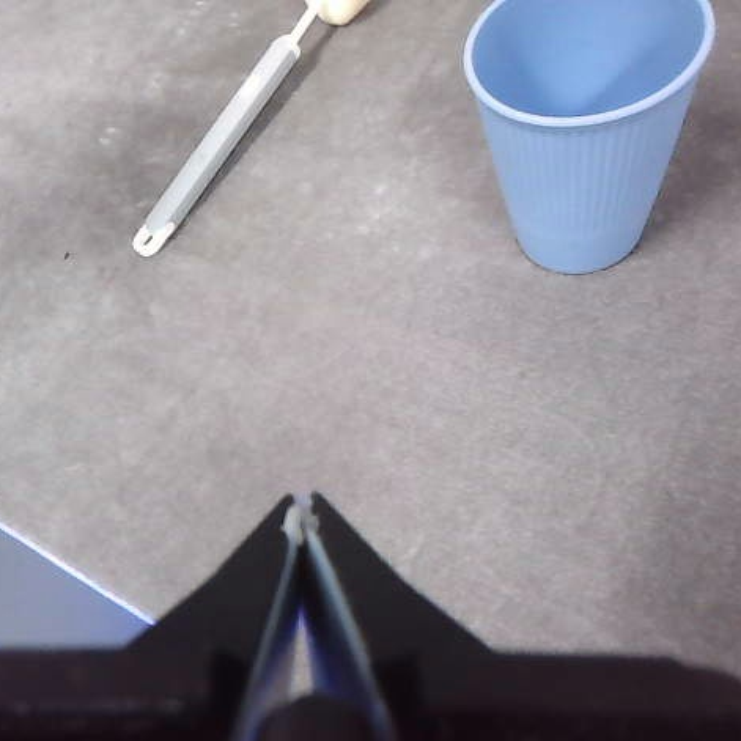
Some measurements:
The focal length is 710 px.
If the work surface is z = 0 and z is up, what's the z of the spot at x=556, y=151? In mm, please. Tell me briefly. Its height is 95 millimetres.
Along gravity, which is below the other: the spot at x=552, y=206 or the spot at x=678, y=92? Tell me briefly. It's the spot at x=552, y=206.
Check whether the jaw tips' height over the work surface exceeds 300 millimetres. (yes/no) no
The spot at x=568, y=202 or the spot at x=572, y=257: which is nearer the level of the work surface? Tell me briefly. The spot at x=572, y=257 is lower.
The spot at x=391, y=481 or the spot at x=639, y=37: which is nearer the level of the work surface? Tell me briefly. The spot at x=391, y=481 is lower.
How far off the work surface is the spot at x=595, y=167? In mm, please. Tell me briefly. Its height is 82 millimetres.
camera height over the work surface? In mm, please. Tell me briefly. It's 296 millimetres up.
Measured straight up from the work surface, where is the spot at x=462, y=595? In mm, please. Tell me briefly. It's 0 millimetres up.
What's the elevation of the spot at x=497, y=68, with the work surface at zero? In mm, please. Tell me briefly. It's 84 millimetres up.
